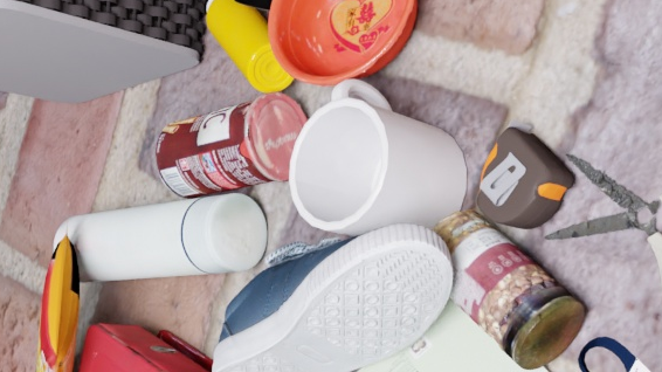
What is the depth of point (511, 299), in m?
0.674
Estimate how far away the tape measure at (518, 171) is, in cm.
71.0
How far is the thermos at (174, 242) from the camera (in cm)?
95.2
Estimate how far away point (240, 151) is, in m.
0.853
